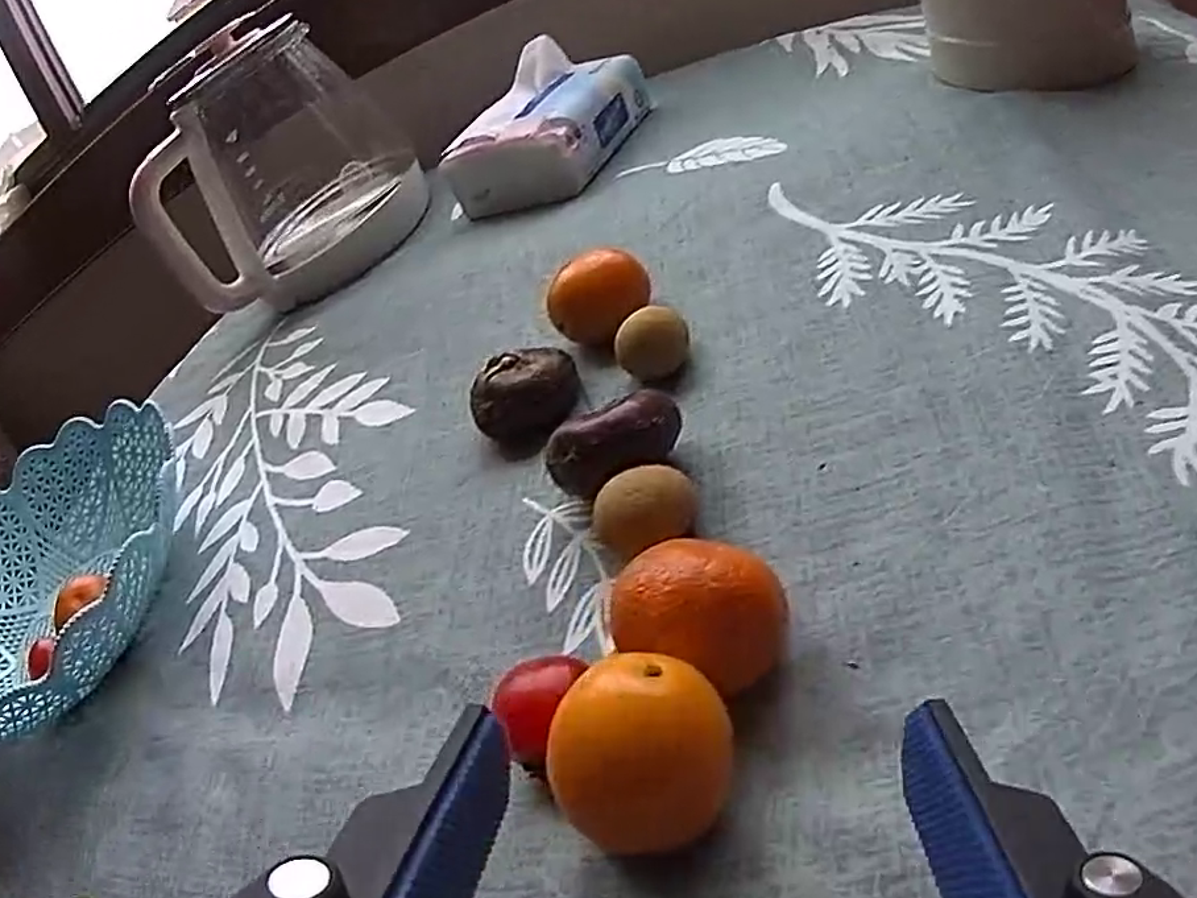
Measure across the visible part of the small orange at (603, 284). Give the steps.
True size ≈ 4.1 cm
Edge pixels: (560, 332), (631, 254)
Apparent size = √((631 − 560)² + (332 − 254)²) = 105 px
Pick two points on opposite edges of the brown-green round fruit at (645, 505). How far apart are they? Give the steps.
True size ≈ 2.9 cm
Edge pixels: (594, 529), (692, 485)
Apparent size = √((692 − 594)² + (529 − 485)²) = 107 px
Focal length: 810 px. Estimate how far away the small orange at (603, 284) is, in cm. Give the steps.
Depth = focal length × true size / apparent size = 810 × 4.1 / 105 = 31.6 cm
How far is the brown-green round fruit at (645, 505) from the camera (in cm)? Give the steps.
Depth = focal length × true size / apparent size = 810 × 2.9 / 107 = 22.0 cm
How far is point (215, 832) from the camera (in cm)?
20.4
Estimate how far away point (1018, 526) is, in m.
0.190
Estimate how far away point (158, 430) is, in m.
0.343
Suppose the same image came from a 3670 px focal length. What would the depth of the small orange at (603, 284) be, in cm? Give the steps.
Depth = focal length × true size / apparent size = 3670 × 4.1 / 105 = 143.3 cm
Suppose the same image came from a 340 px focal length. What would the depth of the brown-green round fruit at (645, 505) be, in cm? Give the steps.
Depth = focal length × true size / apparent size = 340 × 2.9 / 107 = 9.2 cm
